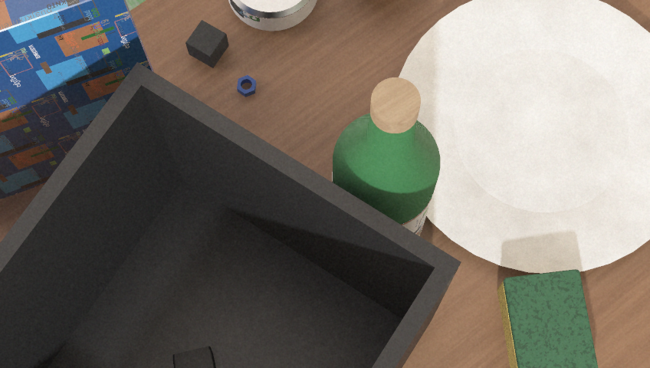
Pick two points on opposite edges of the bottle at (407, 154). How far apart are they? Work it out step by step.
True span ≈ 7.0 cm
Edge pixels: (353, 121), (438, 173)
Span in the image = sqrt((438 - 353)^2 + (173 - 121)^2) = 100 px
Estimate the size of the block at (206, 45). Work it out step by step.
True span ≈ 3.3 cm
Edge pixels: (197, 59), (217, 29)
Span in the image = sqrt((217 - 197)^2 + (59 - 29)^2) = 36 px
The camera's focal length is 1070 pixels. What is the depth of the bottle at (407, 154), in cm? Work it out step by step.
Distance from the camera = focal length * true span / span in the image = 1070 * 7.0 / 100 = 74.9 cm
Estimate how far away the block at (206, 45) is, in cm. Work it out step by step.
Distance from the camera = focal length * true span / span in the image = 1070 * 3.3 / 36 = 98.1 cm
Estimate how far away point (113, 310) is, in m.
0.908
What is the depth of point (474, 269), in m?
0.920
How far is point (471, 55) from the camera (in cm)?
97.0
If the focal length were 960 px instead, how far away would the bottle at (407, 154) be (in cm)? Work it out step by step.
Distance from the camera = focal length * true span / span in the image = 960 * 7.0 / 100 = 67.2 cm
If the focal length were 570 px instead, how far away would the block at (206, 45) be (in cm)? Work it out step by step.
Distance from the camera = focal length * true span / span in the image = 570 * 3.3 / 36 = 52.2 cm
